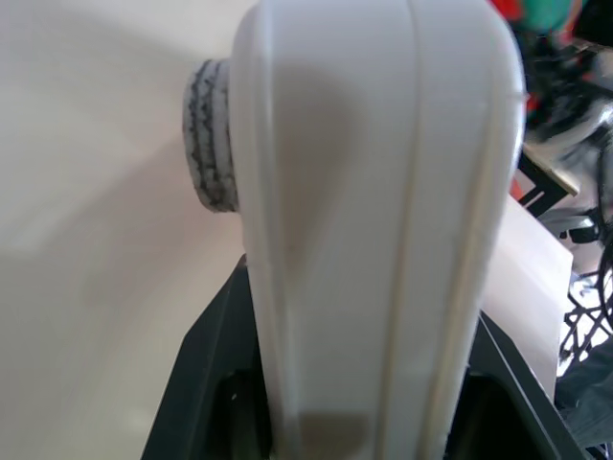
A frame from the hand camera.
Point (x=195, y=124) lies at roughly 63 millimeters from the camera.
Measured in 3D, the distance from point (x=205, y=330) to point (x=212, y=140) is 33 millimeters.
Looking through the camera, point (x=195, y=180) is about 66 millimeters away.
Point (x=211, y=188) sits 65 millimeters from the camera.
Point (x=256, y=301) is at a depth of 58 millimeters.
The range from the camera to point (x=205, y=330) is 66 millimeters.
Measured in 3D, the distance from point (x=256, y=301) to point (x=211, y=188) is 22 millimeters.
